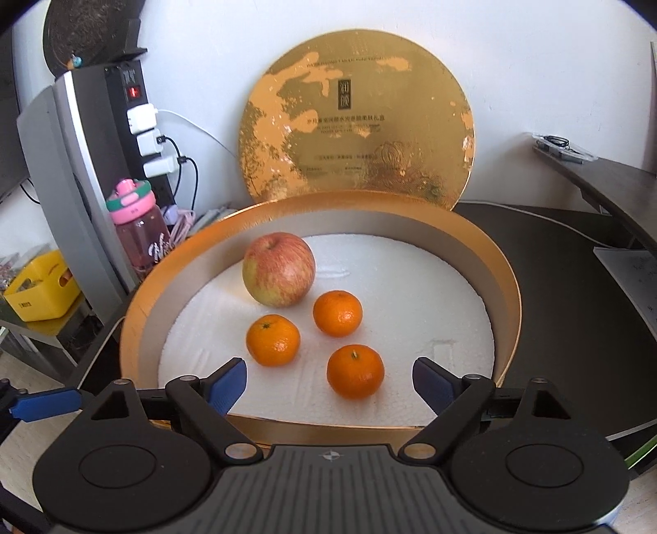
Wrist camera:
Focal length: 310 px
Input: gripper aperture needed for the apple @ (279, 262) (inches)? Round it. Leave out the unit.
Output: 3
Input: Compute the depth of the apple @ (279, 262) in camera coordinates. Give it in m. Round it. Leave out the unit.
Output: 0.29
